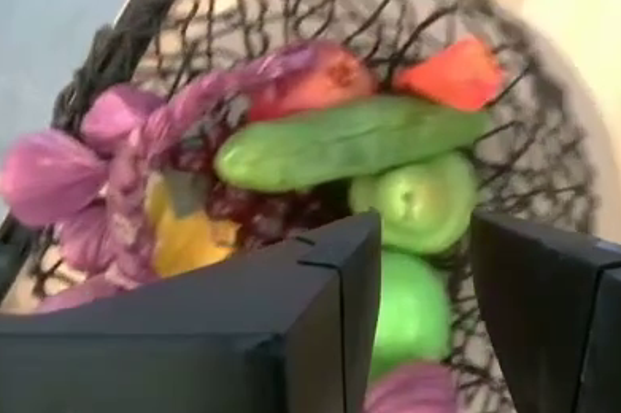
Q1. Reading this photo left to right like a line of text, which comes first, the cucumber or the red pepper at (451, 73)?
A1. the cucumber

Q2. For someone standing across from the camera and looking straight back at it, is the cucumber to the right or left of the red pepper at (451, 73)?
A2. right

Q3. If the photo were flipped upside down, which of the red pepper at (451, 73) or the cucumber would end up nearer the top edge?
A3. the cucumber

